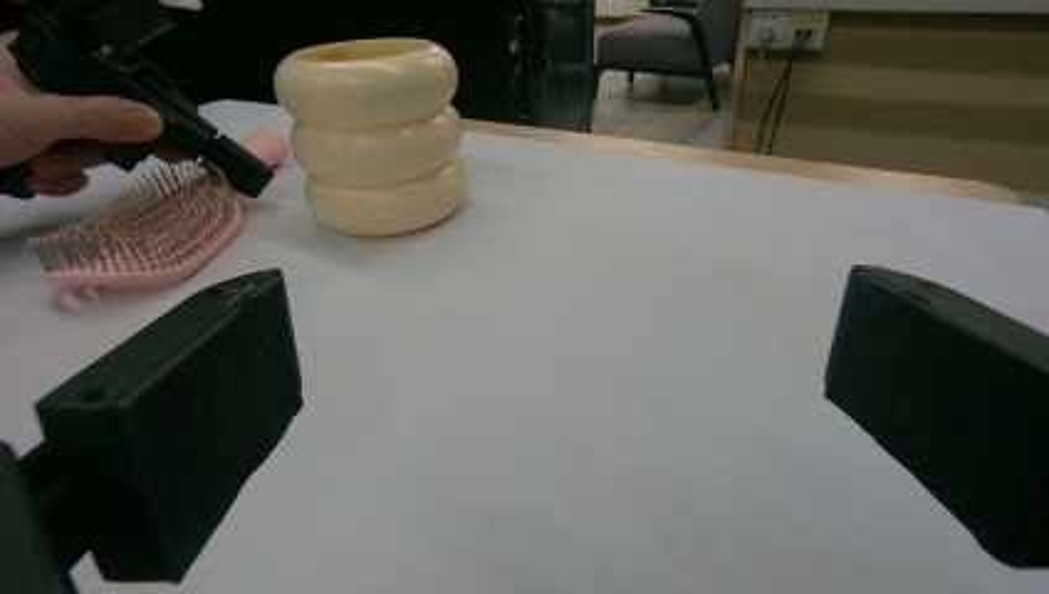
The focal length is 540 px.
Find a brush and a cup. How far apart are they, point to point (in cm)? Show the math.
Brush: pixel (149, 233), depth ~ 31.4 cm
Cup: pixel (372, 137), depth ~ 29.4 cm
Gap in the image plane ~ 14.6 cm
Depth gap = 31.4 - 29.4 = 2.0 cm
Distance = sqrt(gap in the image plane**2 + depth gap**2) = sqrt(14.6**2 + 2.0**2) = 14.7 cm
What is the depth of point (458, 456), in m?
0.183
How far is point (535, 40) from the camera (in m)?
1.582
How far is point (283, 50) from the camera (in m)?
1.372
